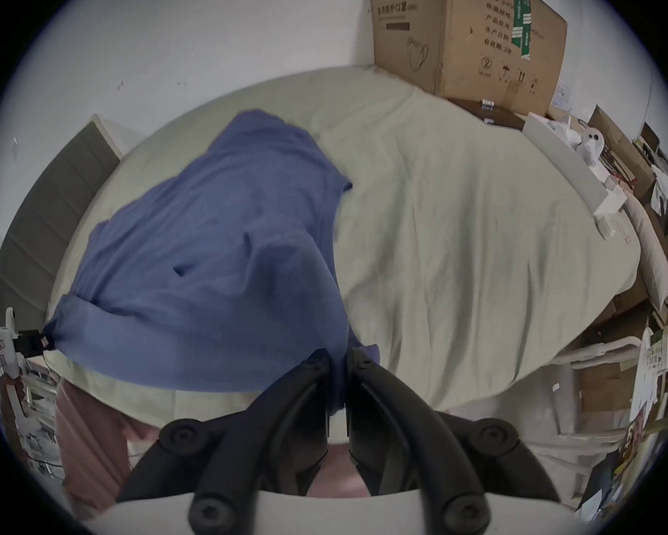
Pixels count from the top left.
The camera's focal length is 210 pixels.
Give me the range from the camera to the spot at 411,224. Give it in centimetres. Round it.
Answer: 20 centimetres from the camera.
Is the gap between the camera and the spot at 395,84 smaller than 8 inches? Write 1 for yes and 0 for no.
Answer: 0
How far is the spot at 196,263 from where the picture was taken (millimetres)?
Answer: The depth is 197 millimetres.
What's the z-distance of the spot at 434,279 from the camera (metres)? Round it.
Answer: About 0.17 metres.
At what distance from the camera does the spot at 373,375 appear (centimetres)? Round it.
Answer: About 8 centimetres from the camera.
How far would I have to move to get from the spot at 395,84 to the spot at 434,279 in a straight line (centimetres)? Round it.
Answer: Roughly 63 centimetres.
